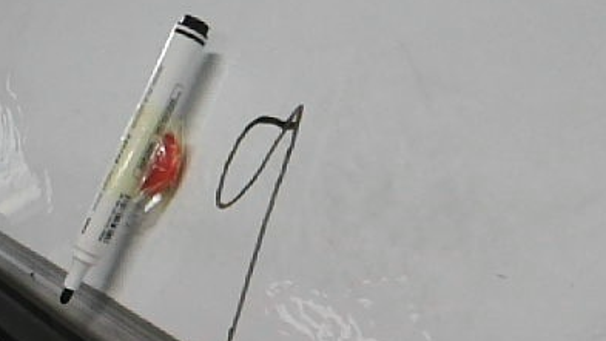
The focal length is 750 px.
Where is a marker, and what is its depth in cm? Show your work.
Pixel: (179, 62)
Edge pixels: (67, 302), (200, 20)
Span in the image = √((200 - 67)² + (302 - 20)²) = 312 px
Real span ≈ 13.9 cm
Depth = focal length · real span / span in the image = 750 · 13.9 / 312 = 33.4 cm
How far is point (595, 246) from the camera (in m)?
0.213
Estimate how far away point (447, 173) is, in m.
0.250
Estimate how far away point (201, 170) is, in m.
0.332
